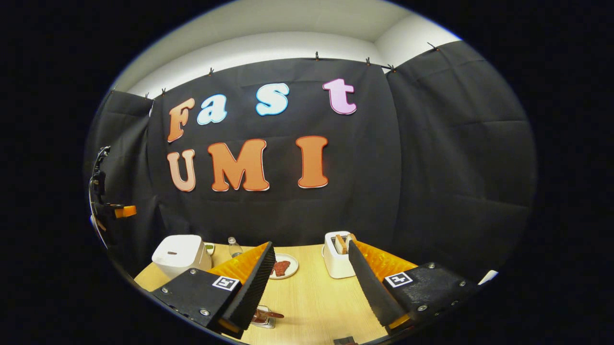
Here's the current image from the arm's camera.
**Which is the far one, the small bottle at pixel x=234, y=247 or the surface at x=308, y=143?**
The surface at x=308, y=143

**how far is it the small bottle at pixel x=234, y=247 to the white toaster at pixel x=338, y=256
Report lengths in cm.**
About 41.0 centimetres

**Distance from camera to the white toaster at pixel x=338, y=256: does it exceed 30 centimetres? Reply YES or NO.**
YES

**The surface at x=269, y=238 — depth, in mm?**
About 848 millimetres

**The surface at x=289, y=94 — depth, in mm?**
About 760 millimetres

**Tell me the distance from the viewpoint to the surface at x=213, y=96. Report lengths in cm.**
About 72.4 centimetres

